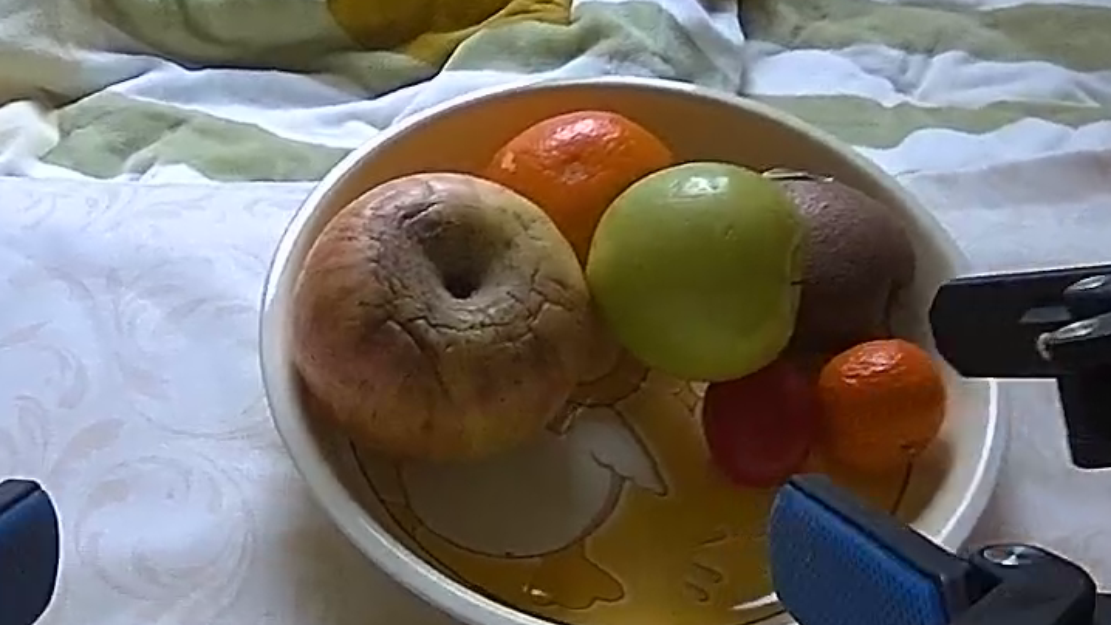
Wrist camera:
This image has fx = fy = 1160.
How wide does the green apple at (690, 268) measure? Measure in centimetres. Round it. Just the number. 5
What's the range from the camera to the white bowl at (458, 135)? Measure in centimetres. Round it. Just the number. 35
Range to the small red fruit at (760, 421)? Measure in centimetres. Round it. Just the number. 27
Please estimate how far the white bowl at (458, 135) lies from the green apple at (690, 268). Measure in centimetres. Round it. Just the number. 11
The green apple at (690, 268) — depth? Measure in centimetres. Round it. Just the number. 26
